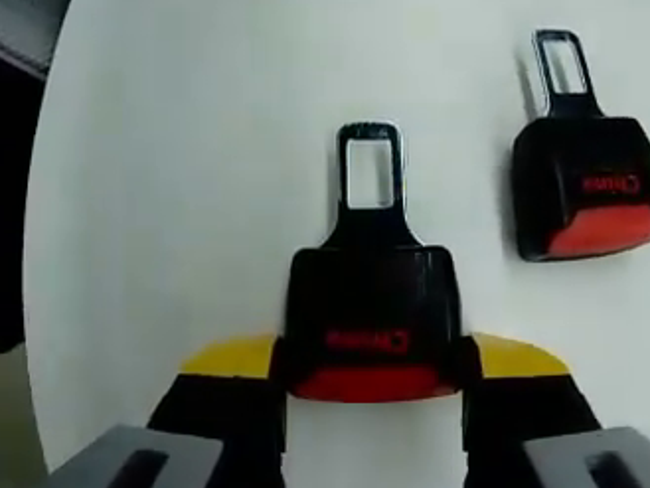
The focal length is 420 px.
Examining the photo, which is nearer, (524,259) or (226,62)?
(524,259)

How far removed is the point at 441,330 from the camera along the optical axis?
0.383ft

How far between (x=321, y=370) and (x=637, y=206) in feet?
0.37

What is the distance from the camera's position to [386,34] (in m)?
0.16

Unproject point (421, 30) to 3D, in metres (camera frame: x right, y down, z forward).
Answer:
(0.040, -0.089, 0.156)

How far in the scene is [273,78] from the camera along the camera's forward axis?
0.16 m

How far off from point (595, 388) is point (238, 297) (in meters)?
0.14

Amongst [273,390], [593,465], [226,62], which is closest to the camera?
[593,465]

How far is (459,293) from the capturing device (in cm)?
12.6

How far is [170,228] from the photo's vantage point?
15.1 cm

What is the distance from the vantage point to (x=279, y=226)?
0.486 ft

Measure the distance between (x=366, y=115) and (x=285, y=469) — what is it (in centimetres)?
13.5

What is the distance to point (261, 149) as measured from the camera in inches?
6.02

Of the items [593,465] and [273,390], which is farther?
[273,390]

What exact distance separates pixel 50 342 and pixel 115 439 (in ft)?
0.37

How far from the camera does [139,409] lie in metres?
0.14

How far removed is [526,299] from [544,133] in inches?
2.31

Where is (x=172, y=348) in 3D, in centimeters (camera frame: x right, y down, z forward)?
(-5.5, 4.0, 14.4)

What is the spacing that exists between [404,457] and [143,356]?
0.327 ft

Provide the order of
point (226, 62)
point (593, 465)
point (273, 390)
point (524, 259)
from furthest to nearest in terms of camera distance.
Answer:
point (226, 62) → point (524, 259) → point (273, 390) → point (593, 465)

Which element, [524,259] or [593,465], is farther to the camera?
[524,259]

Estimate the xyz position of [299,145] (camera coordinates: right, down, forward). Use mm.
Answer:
(-10, -36, 152)

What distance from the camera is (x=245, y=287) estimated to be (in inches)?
5.74
